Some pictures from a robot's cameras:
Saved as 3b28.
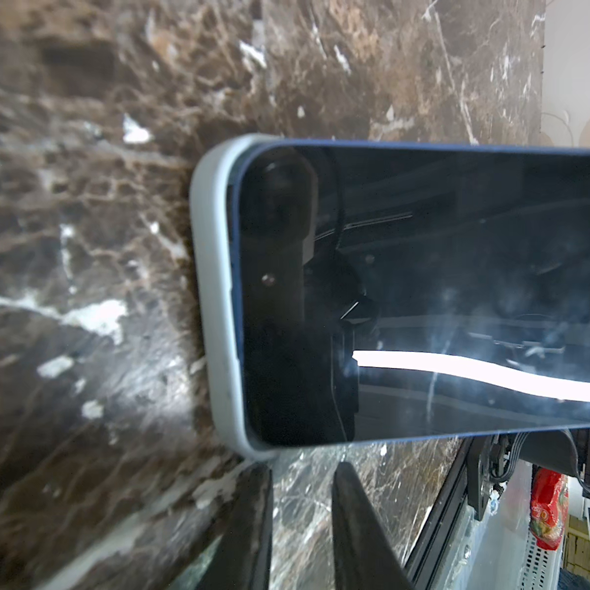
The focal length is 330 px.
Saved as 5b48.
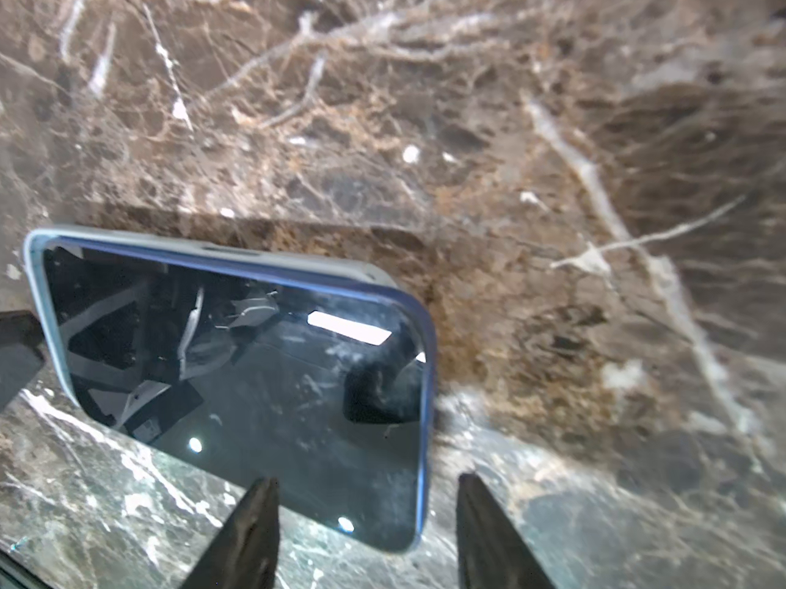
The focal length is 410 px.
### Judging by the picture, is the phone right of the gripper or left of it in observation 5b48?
left

